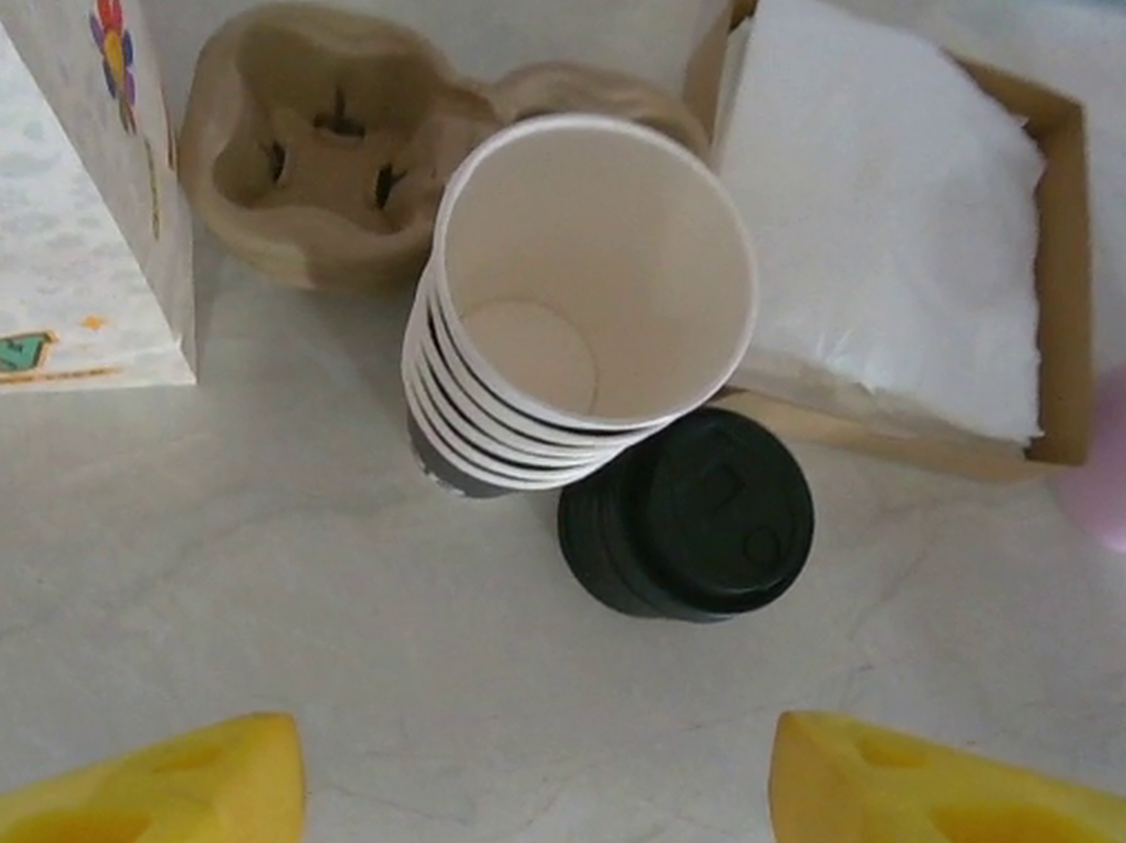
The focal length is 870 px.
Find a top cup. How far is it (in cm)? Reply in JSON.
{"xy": [593, 277], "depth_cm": 29.5}
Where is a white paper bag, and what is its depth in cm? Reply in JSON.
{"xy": [14, 233], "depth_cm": 22.2}
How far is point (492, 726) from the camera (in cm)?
38.4
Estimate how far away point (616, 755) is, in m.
0.394
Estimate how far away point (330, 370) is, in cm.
40.4
